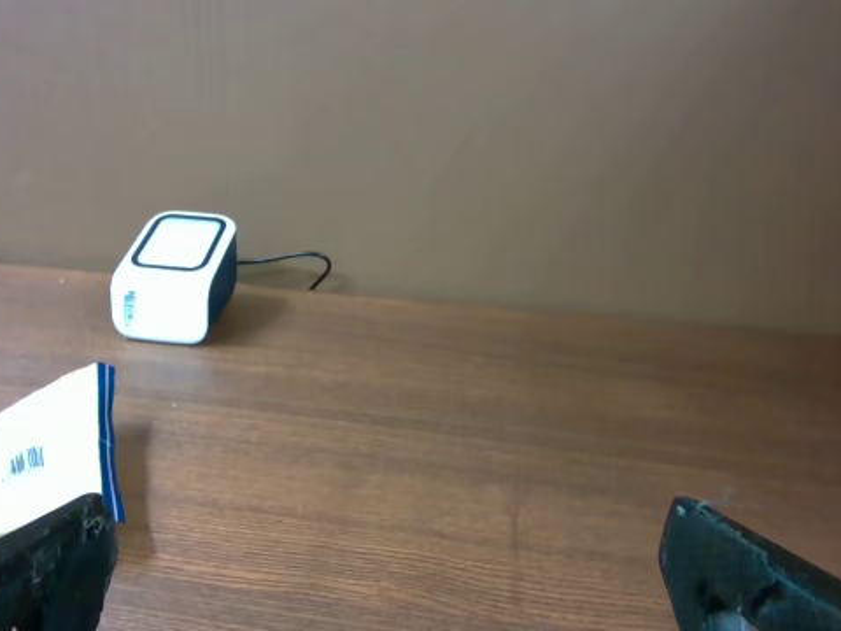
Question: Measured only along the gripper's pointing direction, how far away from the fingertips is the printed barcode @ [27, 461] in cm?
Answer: 16.8

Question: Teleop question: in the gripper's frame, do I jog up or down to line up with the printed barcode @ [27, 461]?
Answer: down

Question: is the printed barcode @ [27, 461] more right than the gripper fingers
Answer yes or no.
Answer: no

